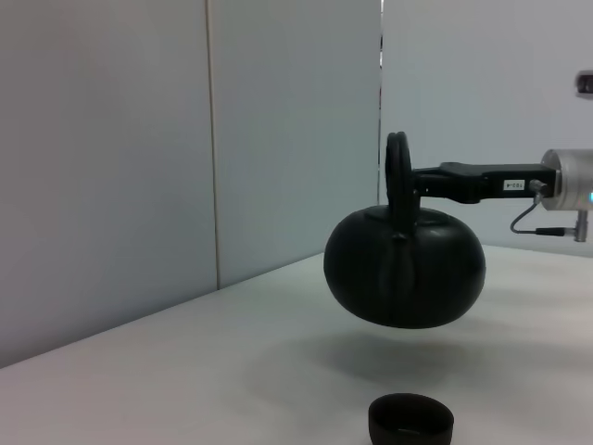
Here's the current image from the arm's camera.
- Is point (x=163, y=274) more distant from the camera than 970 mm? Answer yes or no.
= No.
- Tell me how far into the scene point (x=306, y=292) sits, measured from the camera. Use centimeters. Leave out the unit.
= 69.2
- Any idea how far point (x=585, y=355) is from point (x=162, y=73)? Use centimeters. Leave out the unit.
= 49.2
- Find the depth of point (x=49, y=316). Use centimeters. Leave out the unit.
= 53.7
